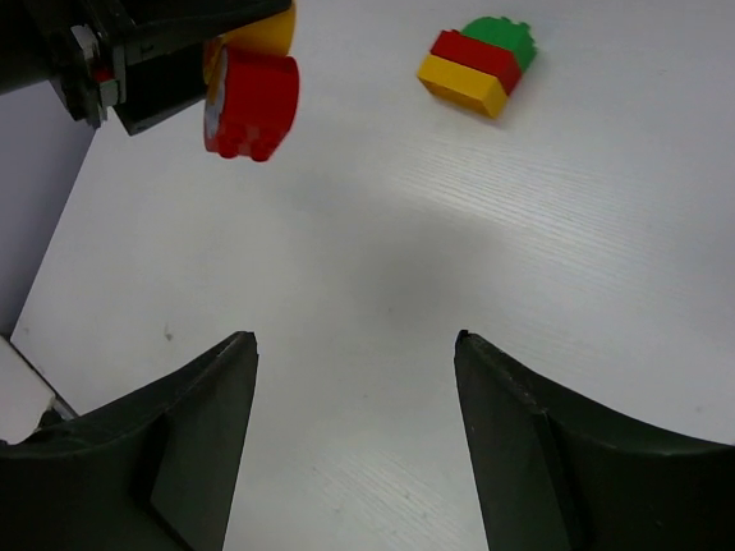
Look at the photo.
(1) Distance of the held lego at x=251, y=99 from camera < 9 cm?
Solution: no
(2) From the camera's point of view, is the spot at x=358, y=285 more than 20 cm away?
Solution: yes
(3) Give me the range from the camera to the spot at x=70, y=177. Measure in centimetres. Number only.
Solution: 68.6
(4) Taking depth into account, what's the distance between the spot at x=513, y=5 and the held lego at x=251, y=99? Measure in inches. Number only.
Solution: 10.5
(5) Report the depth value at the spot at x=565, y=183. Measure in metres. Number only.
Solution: 0.345
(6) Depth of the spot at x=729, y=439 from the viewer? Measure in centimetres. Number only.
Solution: 27.6
